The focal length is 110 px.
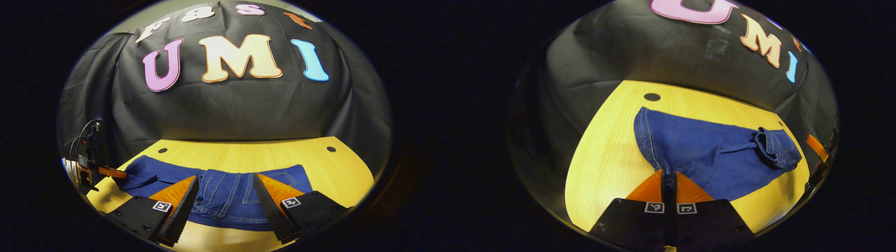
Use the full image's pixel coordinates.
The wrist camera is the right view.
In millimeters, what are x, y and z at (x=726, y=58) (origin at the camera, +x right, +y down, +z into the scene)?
(209, -299, 311)

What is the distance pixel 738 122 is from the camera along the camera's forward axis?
1.095 feet

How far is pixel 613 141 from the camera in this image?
0.18m

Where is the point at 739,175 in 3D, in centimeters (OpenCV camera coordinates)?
(12.9, 10.3, 16.7)

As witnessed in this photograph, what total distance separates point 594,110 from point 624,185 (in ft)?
1.55

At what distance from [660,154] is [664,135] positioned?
0.162ft

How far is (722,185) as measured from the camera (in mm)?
150

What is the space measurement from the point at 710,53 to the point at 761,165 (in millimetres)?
428

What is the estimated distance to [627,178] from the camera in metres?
0.14

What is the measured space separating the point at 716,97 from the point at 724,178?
15.39 inches

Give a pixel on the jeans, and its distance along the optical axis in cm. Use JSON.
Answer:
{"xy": [700, 147], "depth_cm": 20.9}

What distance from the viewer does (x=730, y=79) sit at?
1.272 ft

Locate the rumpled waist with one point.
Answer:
(777, 148)

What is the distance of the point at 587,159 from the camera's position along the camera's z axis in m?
0.14

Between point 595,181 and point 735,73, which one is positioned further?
point 735,73

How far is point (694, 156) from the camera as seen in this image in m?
0.19

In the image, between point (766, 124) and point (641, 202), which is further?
point (766, 124)

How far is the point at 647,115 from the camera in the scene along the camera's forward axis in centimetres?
24.0

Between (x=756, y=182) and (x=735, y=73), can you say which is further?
(x=735, y=73)
